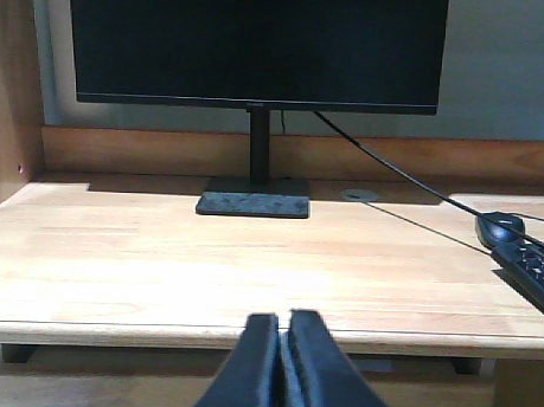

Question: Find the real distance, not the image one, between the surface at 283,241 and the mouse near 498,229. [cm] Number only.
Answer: 28.3

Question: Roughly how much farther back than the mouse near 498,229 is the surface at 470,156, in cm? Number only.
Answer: 27.2

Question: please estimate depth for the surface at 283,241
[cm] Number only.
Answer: 78.4

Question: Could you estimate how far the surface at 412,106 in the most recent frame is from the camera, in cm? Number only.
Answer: 85.4

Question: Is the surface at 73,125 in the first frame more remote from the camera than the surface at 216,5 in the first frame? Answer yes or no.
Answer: Yes.

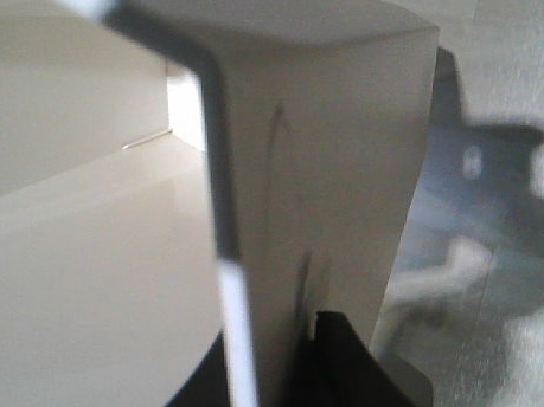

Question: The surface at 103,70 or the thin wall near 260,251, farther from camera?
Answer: surface at 103,70

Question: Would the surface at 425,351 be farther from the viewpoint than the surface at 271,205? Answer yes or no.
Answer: Yes.

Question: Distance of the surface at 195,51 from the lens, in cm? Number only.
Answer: 7.0

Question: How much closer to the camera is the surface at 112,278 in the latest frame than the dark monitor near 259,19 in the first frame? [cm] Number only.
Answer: 47.2

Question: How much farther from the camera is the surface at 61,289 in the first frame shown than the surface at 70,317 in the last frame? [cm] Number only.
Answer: 32.4

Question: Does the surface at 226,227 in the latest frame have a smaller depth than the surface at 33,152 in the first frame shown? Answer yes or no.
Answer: Yes.

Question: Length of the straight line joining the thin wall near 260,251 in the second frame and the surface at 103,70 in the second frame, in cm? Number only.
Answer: 42.5

